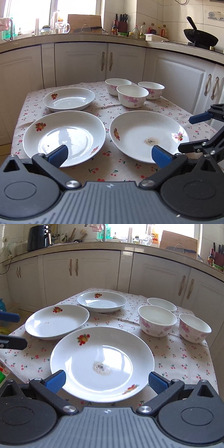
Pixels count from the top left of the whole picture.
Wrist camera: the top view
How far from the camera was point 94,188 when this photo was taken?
0.053m

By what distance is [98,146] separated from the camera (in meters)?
0.230

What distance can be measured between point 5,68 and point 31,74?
0.645 feet

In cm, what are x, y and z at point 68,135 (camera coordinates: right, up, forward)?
(-10.1, -5.4, 28.3)

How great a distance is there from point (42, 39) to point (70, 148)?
67.8 cm

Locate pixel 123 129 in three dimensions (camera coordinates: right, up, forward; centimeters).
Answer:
(2.6, -4.1, 30.2)

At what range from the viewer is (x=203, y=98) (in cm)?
66.3

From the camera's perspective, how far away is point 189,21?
1.834ft

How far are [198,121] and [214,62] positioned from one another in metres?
0.589

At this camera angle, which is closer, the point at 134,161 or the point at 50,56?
the point at 134,161

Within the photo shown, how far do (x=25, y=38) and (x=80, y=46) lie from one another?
371 mm

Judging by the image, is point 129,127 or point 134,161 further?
point 129,127

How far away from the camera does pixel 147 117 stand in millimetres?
337

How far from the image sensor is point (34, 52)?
62.3 cm

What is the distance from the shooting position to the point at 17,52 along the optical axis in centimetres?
56.4

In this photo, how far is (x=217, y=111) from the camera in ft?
0.626
